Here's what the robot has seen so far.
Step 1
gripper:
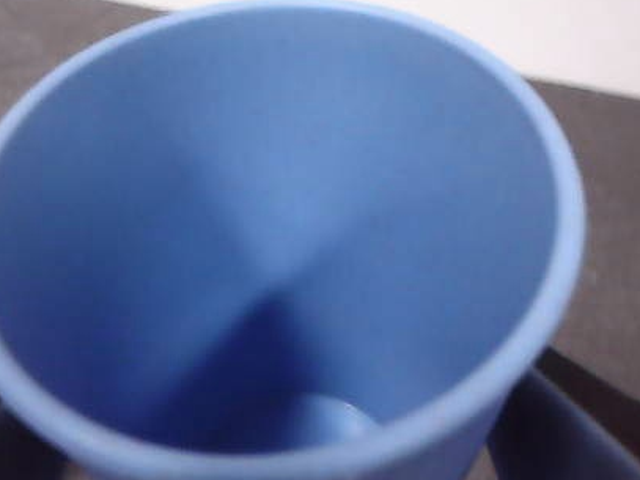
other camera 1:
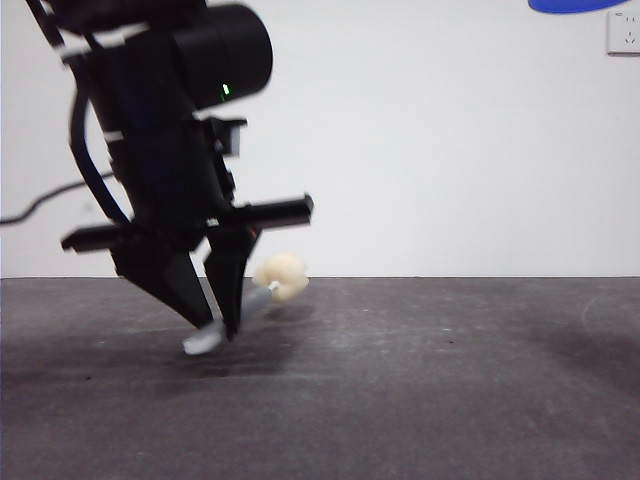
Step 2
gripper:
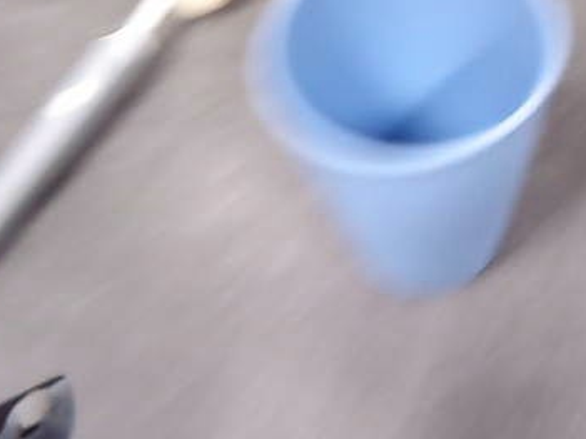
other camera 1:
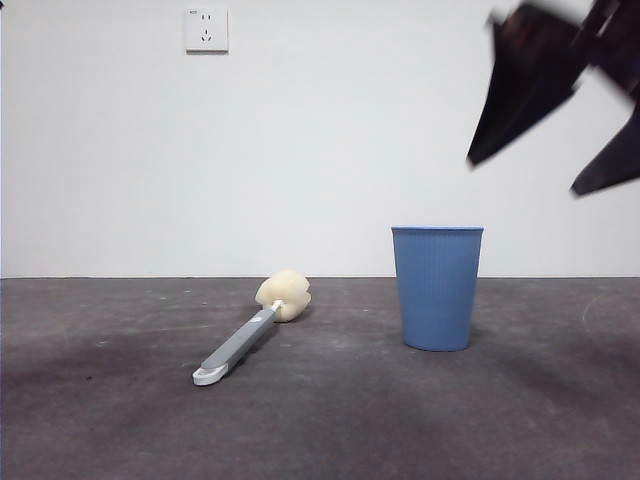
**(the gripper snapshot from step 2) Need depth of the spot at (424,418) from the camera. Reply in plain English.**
Depth: 25.9 centimetres.

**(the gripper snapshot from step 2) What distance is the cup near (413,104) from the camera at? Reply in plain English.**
I'd estimate 27.1 centimetres.

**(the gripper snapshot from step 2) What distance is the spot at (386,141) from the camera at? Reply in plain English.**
Roughly 28.1 centimetres from the viewpoint.

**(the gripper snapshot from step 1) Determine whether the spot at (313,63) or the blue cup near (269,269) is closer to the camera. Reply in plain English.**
It's the spot at (313,63).

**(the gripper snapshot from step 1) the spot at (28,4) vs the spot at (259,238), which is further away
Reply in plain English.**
The spot at (28,4), I'd say.

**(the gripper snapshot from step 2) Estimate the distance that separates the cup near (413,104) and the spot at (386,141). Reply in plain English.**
Estimated: 1.8 centimetres.

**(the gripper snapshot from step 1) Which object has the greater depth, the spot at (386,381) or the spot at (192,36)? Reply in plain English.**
I think the spot at (386,381).

